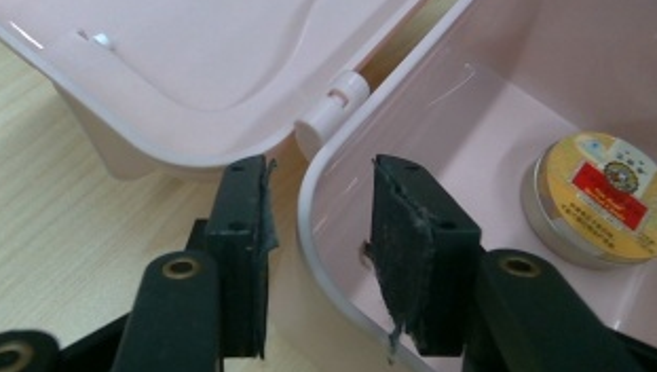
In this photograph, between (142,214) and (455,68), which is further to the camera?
(455,68)

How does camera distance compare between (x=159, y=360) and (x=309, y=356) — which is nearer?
(x=159, y=360)

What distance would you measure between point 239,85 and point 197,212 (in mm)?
98

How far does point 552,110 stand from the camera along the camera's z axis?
287 mm

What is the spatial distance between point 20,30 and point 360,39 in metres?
0.115

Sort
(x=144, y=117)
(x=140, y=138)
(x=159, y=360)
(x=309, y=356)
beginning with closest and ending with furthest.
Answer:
(x=159, y=360) → (x=140, y=138) → (x=144, y=117) → (x=309, y=356)

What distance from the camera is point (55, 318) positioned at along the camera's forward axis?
0.634 ft

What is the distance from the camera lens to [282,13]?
157 millimetres

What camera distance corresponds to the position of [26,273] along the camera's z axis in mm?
196

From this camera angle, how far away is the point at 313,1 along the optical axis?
6.28 inches

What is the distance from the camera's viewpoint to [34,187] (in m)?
0.211

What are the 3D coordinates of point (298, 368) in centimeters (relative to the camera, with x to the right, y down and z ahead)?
(-1.4, 8.1, 20.8)

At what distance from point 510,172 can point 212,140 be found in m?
0.191

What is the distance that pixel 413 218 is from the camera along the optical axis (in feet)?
0.267

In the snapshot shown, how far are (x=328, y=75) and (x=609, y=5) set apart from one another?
16.9 centimetres

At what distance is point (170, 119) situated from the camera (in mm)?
133

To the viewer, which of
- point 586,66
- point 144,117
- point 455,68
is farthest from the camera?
point 455,68

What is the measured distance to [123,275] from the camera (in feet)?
0.675

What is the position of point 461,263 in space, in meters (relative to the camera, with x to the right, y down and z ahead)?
(0.021, 0.012, 0.076)

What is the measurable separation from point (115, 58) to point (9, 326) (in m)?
0.132

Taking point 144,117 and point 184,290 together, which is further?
point 144,117

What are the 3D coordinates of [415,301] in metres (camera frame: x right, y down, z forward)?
(0.014, 0.019, 0.081)

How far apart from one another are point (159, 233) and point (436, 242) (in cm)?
17.3
